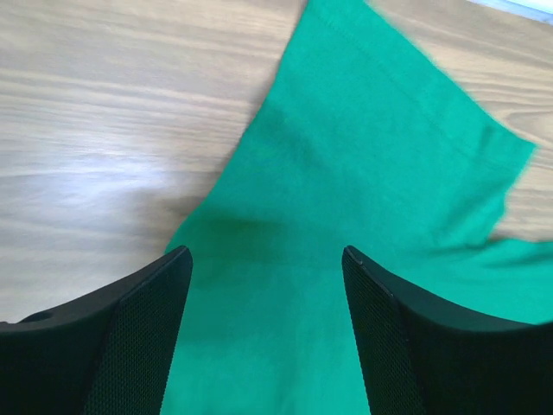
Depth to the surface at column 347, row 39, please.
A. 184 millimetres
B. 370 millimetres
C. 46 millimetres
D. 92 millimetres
A. 184 millimetres
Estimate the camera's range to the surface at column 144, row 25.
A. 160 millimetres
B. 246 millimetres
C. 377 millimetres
A. 160 millimetres
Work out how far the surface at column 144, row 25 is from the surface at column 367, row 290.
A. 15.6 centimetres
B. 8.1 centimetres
A. 15.6 centimetres
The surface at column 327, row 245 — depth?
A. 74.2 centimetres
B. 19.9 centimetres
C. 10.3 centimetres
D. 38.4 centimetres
B. 19.9 centimetres
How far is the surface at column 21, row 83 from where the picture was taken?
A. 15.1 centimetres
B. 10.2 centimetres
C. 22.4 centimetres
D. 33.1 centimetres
A. 15.1 centimetres
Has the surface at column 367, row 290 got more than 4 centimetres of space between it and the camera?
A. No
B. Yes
B. Yes
